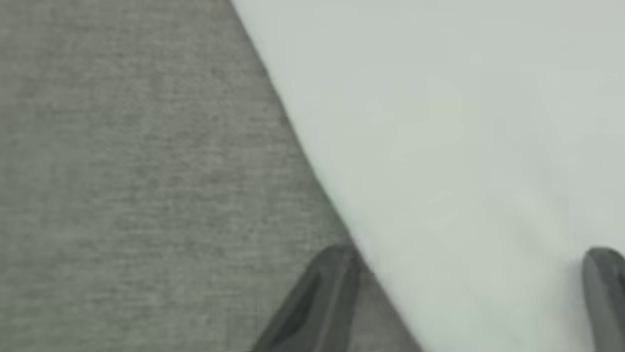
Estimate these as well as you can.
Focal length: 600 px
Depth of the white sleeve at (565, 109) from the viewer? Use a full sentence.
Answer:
The white sleeve at (565, 109) appears at a camera distance of 112mm.
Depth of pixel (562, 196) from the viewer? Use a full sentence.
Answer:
Pixel (562, 196) appears at a camera distance of 102mm.
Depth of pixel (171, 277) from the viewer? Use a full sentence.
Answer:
Pixel (171, 277) appears at a camera distance of 102mm.
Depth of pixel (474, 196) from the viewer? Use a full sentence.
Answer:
Pixel (474, 196) appears at a camera distance of 105mm.
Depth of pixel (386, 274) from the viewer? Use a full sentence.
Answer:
Pixel (386, 274) appears at a camera distance of 99mm.
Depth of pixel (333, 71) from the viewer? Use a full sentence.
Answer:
Pixel (333, 71) appears at a camera distance of 120mm.
